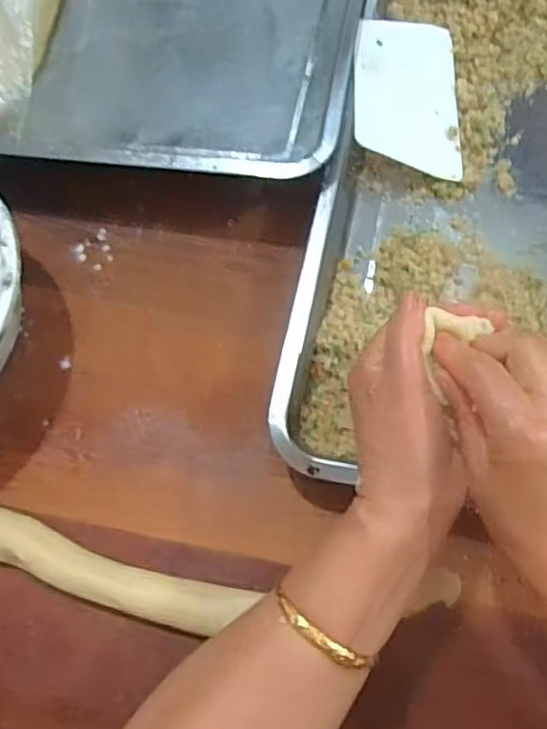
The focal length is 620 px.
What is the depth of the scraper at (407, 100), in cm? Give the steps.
Opposite edges: (407, 21), (408, 167)
True size ≈ 12.4 cm
Size in pixels = √((408 − 407)² + (167 − 21)²) = 146 px
Depth = focal length × true size / size in pixels = 620 × 12.4 / 146 = 52.7 cm
